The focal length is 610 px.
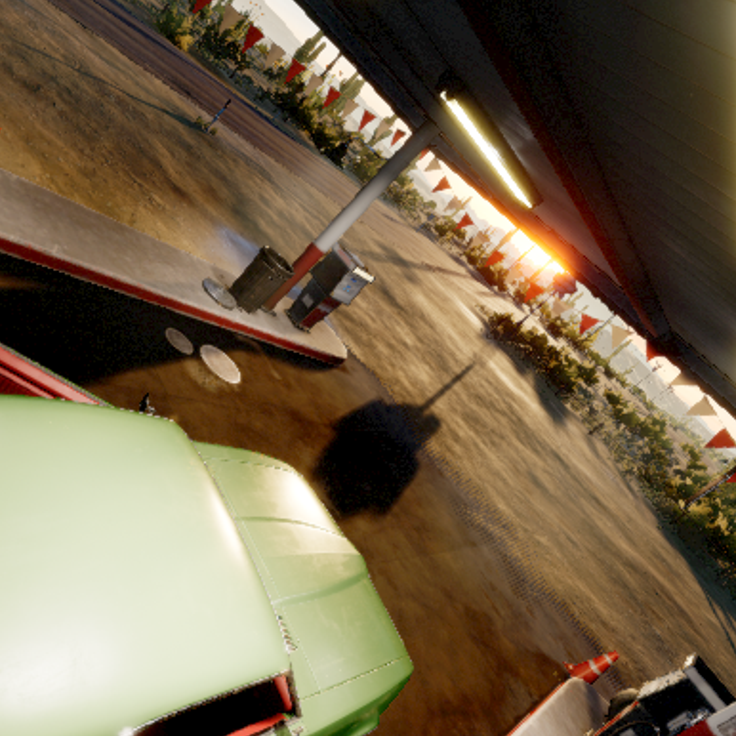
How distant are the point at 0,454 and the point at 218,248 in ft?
30.3

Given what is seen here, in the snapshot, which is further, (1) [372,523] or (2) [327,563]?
(1) [372,523]

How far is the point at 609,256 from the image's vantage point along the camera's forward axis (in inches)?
270

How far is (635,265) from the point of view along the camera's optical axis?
699 centimetres

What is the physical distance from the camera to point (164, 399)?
6185 millimetres

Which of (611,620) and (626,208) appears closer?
(626,208)

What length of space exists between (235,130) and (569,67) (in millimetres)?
18195

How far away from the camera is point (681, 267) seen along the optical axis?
5769 mm

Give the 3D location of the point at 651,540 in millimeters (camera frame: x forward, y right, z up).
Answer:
(22975, 9288, -5690)

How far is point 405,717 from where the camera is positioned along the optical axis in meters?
5.74

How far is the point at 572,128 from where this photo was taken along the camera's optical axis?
4.32 meters

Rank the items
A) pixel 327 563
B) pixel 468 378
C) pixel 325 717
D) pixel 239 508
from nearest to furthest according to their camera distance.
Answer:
pixel 325 717, pixel 239 508, pixel 327 563, pixel 468 378

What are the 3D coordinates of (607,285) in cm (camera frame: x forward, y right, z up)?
(1082, 386, 144)

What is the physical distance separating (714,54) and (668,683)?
6.89 m

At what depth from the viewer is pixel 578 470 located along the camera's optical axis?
22096mm

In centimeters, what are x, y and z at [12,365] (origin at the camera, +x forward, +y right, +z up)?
(335, -212, 2)

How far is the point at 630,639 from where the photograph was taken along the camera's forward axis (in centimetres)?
1302

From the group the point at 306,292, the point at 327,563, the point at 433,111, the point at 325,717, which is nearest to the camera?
the point at 325,717

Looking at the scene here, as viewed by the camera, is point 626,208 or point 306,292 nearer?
point 626,208

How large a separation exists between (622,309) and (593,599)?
6014 millimetres

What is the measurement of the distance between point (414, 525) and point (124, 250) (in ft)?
18.2

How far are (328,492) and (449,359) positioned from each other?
12.5 meters

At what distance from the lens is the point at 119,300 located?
687cm
